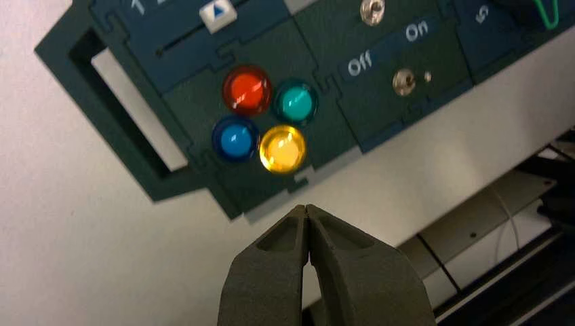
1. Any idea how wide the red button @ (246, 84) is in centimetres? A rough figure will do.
The red button @ (246, 84): about 3 centimeters.
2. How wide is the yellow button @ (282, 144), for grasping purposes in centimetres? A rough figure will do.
Close to 3 centimeters.
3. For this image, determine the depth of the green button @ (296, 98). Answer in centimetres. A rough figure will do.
The depth is 19 centimeters.
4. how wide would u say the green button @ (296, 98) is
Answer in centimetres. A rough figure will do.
Just about 2 centimeters.
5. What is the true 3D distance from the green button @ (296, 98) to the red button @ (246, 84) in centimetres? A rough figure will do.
It's about 3 centimeters.
